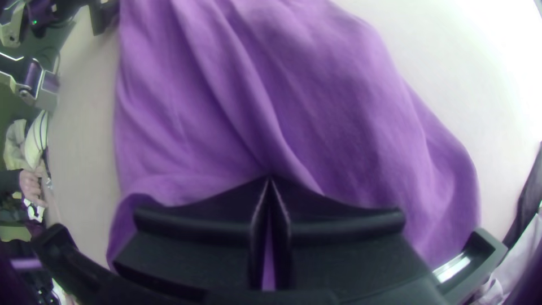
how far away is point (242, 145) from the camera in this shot ~11.3 centimeters
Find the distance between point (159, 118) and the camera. ~12.4 centimeters
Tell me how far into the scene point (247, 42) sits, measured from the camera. ~11.7 centimeters
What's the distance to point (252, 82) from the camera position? ~11.2 centimeters
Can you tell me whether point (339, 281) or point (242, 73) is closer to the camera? Point (339, 281)
